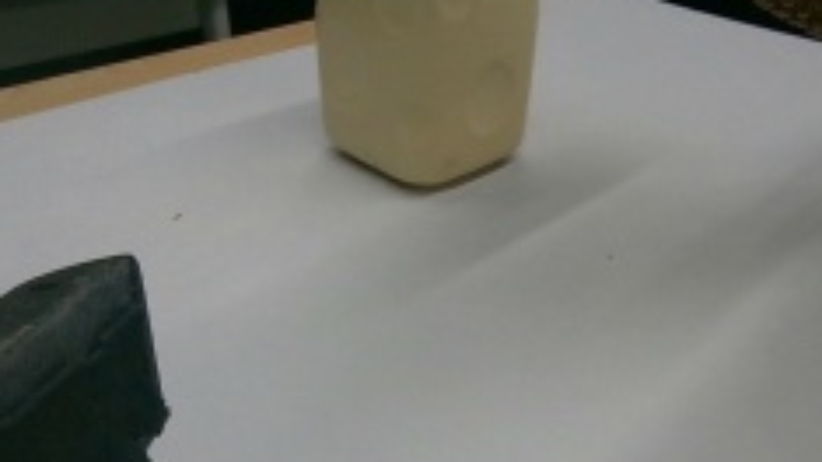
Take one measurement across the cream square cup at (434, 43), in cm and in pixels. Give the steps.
Actual span: about 9.8 cm
Opposite edges: (316, 43), (533, 43)
Span in pixels = 533 - 316 = 217 px
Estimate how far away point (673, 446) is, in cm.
23.6
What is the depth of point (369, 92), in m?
0.34
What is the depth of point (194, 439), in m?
0.22
